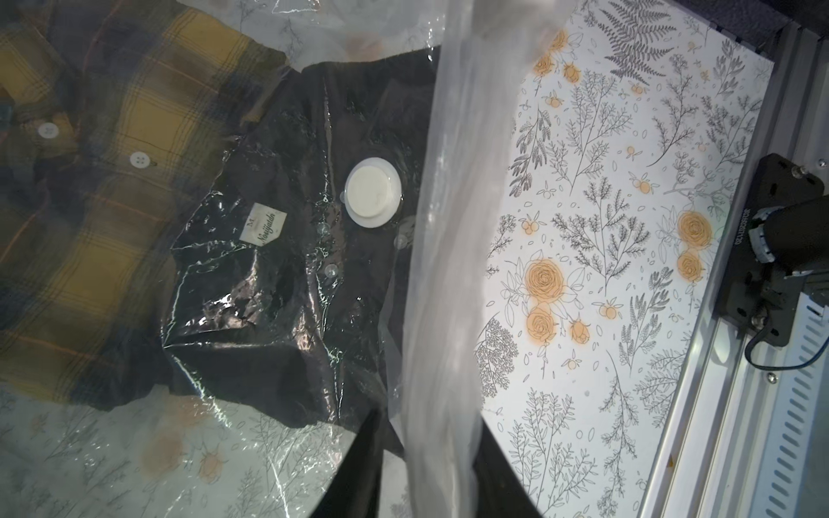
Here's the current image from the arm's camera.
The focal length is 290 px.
How far to go forward till I'm level with the yellow plaid shirt at <139, 76>?
a) 40 centimeters
b) 20 centimeters
Answer: b
Estimate the vertical offset, in the gripper's own frame, from the end-effector axis to the yellow plaid shirt at <139, 76>.
a) 10 centimeters up
b) 10 centimeters down
Answer: a
Sideways, where's the yellow plaid shirt at <139, 76> compared to the fingertips?
a) 22 centimeters to the right
b) 22 centimeters to the left
Answer: b
